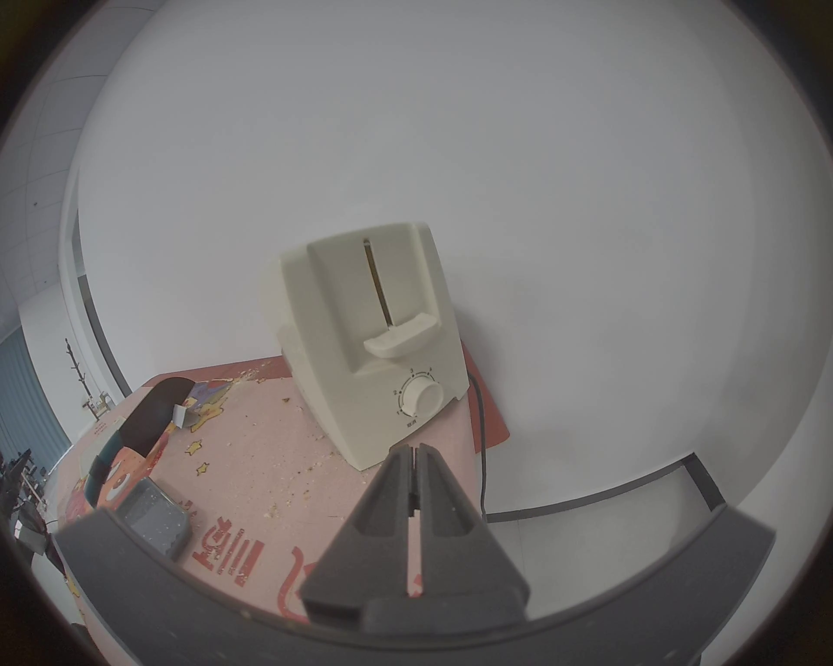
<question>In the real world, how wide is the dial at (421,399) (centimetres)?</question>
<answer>3.4 centimetres</answer>
